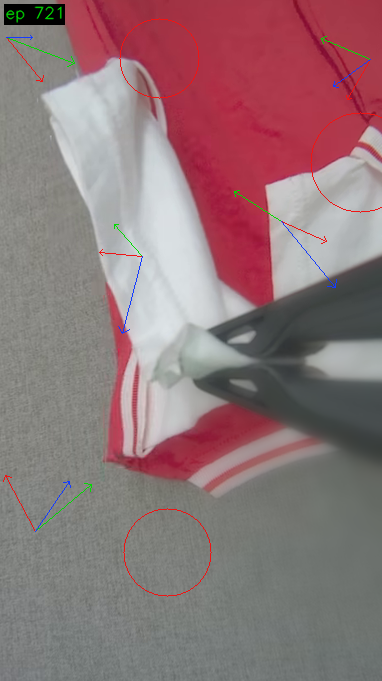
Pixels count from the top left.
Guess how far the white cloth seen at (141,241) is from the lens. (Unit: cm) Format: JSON {"answer_cm": 12.7}
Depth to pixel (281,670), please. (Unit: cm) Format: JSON {"answer_cm": 16.1}
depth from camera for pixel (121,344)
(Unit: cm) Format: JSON {"answer_cm": 21.4}
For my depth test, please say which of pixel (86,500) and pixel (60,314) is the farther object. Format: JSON {"answer": "pixel (60,314)"}
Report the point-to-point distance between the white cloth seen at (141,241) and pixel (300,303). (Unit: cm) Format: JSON {"answer_cm": 6.9}
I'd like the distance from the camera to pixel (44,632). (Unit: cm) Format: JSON {"answer_cm": 19.6}
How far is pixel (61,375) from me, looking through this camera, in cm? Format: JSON {"answer_cm": 23.0}
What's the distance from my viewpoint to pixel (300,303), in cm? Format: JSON {"answer_cm": 7.3}
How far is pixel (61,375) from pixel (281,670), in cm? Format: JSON {"answer_cm": 18.0}
